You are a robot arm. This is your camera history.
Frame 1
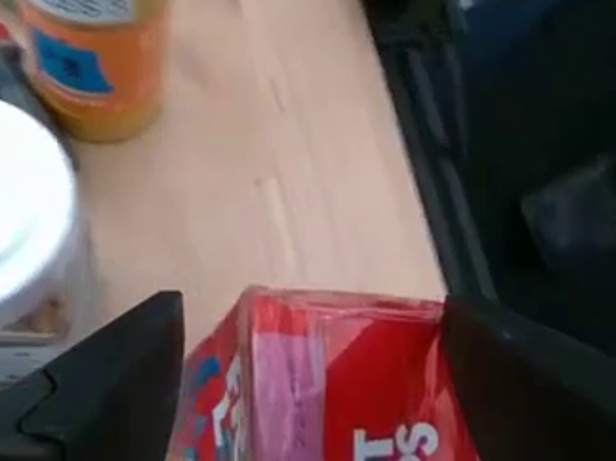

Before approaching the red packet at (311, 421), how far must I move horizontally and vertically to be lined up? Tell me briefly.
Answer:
2 millimetres to the left and 8 millimetres down, roughly.
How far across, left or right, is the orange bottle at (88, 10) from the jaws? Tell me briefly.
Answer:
For the orange bottle at (88, 10): 57 millimetres to the left.
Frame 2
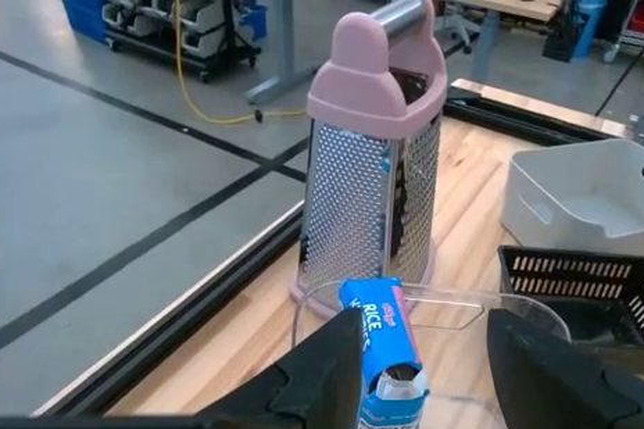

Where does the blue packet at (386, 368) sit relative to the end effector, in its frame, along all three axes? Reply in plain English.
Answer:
Estimate: 10 millimetres to the left, 69 millimetres down and 86 millimetres forward.
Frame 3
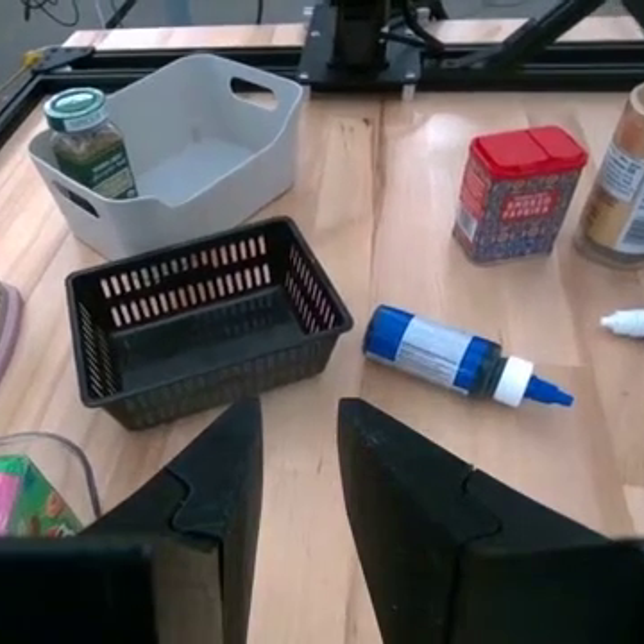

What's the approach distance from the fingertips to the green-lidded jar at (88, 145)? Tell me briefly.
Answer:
352 millimetres forward.
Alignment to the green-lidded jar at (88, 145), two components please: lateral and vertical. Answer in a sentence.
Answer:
Move the gripper 131 millimetres to the left and 36 millimetres up.
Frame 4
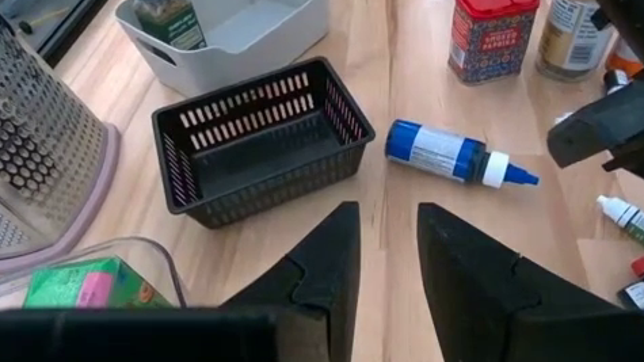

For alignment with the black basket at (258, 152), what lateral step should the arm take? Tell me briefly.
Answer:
About 94 millimetres to the left, I think.
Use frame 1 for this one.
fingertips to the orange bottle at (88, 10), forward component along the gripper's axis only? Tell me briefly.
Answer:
80 millimetres in the pointing direction.
